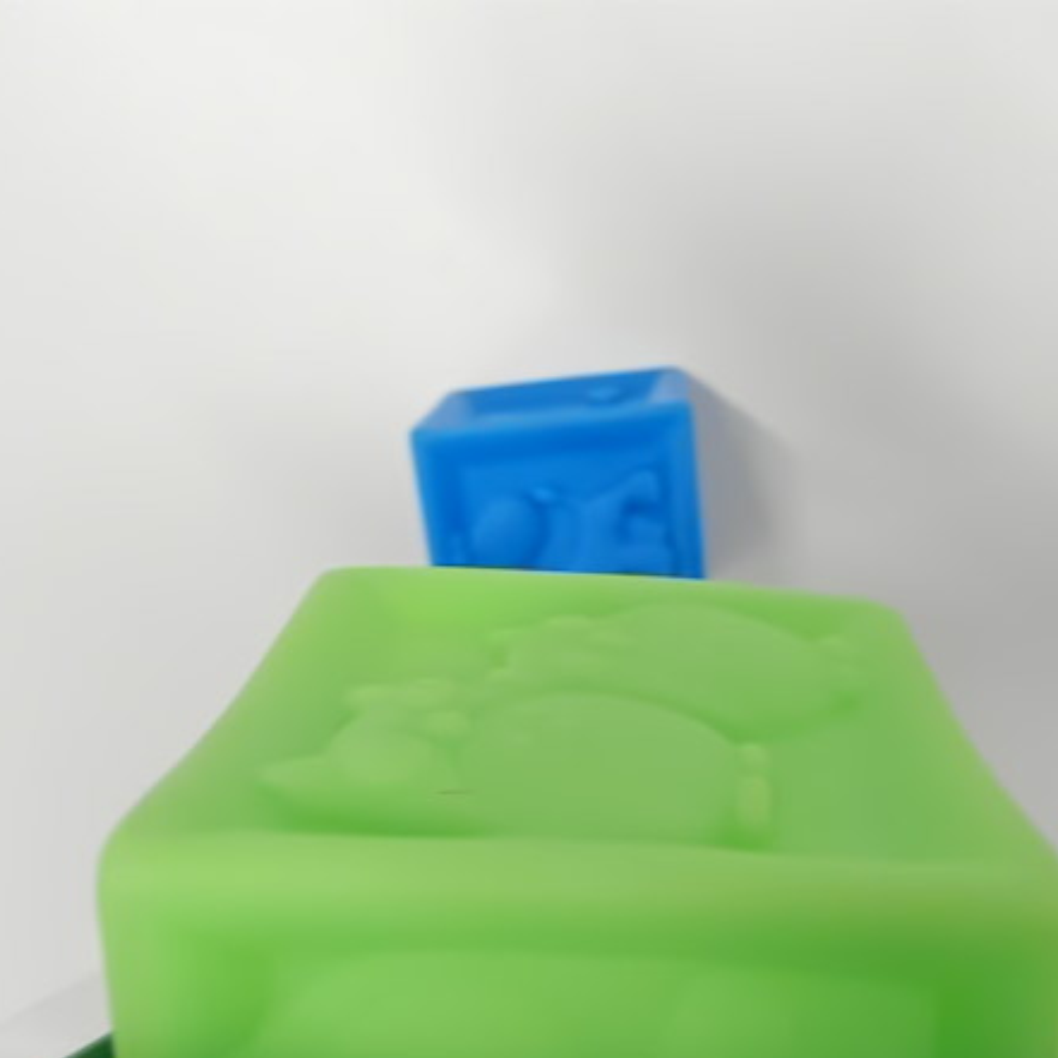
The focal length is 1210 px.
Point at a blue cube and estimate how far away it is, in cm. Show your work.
Location: (548, 473)
Edge pixels: (420, 486), (693, 471)
Apparent size = sqrt((693 - 420)**2 + (486 - 471)**2) = 273 px
Real size ~ 5.3 cm
Depth = focal length * real size / apparent size = 1210 * 5.3 / 273 = 23.5 cm
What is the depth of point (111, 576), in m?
0.293
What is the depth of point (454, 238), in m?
0.271
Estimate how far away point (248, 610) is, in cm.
29.5
